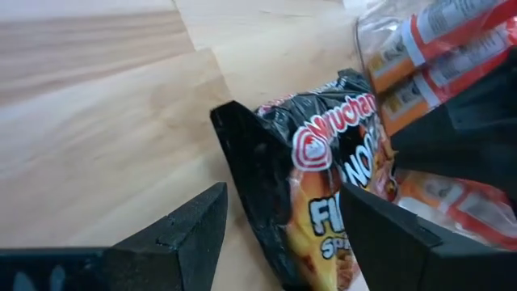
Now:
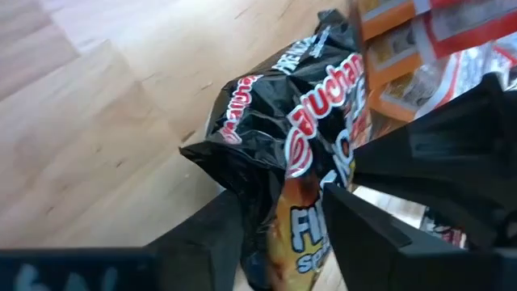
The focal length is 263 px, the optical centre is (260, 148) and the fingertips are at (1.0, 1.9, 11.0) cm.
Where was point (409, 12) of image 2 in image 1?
[408, 66]
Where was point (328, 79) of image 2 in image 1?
[345, 105]
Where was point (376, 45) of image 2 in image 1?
[387, 101]
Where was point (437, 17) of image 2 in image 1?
[433, 69]
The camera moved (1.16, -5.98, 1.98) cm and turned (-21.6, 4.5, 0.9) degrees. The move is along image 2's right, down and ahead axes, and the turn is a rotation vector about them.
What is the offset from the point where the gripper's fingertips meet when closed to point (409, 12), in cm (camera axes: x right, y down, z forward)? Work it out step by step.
Same point in image 1: (408, 66)
Lens distortion: small
With the camera's turn undone = (408, 66) rotated by (21.6, -4.5, -0.9) degrees = (408, -60)
Parallax in y = -60 − 12 = -72 px
Pixels from centre = -60 − 148 = -208 px
Depth = (focal length × move down − pixels from centre × move ahead) / parallax = (263 × (-5.98) − (-208) × 1.98) / (-72) = (-1572.74 − (-411.84)) / (-72) = -1160.9 / (-72) = 16.1 cm
Right of the camera = (x − centre x) × depth / focal length = (409 − 260) × 16.1 / 263 = 9.1 cm
Down from the camera = (y − centre y) × depth / focal length = (12 − 148) × 16.1 / 263 = -8.3 cm
From the fingertips = (right, down, depth) − fingertips = (9.1, -8.3, 16.1) − (1.0, 1.9, 11.0) = (8.1, -10.2, 5.1) cm
Between the fingers? no
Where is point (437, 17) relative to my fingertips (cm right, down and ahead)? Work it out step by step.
Same point in image 1: (433, 69)
Lens distortion: small
With the camera's turn undone = (433, 69) rotated by (21.6, -4.5, -0.9) degrees = (435, -55)
Parallax in y = -55 − 17 = -72 px
Pixels from centre = -55 − 148 = -203 px
Depth = (focal length × move down − pixels from centre × move ahead) / parallax = (263 × (-5.98) − (-203) × 1.98) / (-72) = (-1572.74 − (-401.94)) / (-72) = -1170.8 / (-72) = 16.3 cm
Right of the camera ≈ 11.2 cm
Down from the camera ≈ -8.3 cm
From the fingertips = (right, down, depth) − fingertips = (11.2, -8.3, 16.3) − (1.0, 1.9, 11.0) = (10.2, -10.2, 5.3) cm
Between the fingers? no
